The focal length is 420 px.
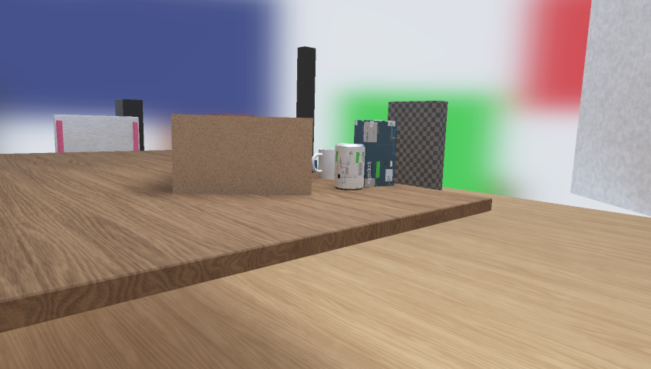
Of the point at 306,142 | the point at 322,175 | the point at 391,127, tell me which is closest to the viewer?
the point at 306,142

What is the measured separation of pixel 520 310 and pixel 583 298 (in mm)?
419

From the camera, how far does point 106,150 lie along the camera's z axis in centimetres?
234.7

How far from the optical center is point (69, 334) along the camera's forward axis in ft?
5.463

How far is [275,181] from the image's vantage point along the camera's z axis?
93.4 cm

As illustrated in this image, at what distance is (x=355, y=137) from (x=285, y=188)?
10.95 inches

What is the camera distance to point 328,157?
1215 mm

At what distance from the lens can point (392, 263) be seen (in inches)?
103.27

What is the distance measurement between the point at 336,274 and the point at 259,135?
63.59 inches

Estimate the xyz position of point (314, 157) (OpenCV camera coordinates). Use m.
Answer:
(-0.032, -0.075, 1.206)

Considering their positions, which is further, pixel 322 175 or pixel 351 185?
pixel 322 175

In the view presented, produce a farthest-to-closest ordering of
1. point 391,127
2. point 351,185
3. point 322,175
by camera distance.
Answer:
point 322,175, point 391,127, point 351,185

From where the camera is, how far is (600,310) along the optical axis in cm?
201.5

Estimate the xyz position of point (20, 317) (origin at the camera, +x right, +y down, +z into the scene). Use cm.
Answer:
(-27.4, 11.9, 38.1)

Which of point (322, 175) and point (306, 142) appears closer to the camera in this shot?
point (306, 142)

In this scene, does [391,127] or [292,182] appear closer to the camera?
[292,182]

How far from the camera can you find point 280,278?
91.11 inches

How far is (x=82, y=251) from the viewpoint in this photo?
1.670 ft

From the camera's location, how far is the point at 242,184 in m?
0.929

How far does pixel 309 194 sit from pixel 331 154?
0.965ft

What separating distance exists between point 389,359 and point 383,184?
77.3 cm

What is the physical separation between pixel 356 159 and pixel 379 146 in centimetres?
10.5

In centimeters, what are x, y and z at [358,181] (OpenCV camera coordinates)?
(7.9, -0.7, 103.1)
